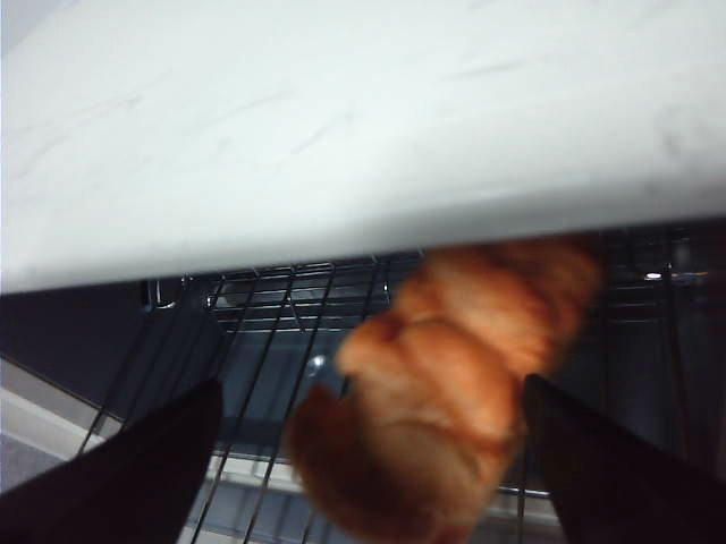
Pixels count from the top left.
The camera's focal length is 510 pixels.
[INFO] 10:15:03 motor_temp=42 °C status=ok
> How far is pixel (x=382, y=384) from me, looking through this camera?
Roughly 5.4 inches
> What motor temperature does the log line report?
The log line reports a motor temperature of 42 °C.
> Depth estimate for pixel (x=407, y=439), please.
Roughly 5.1 inches
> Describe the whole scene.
A golden-brown piece of bread with a lumpy surface is in view above a dark metal wire rack. A white surface fills the top of the picture, and dark gripper fingers show at the lower left and right. The area behind the rack is mostly dark.
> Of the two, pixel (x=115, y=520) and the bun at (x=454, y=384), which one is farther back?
The bun at (x=454, y=384)
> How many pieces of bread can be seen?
There is one piece of bread.
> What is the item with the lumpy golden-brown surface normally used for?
Eating
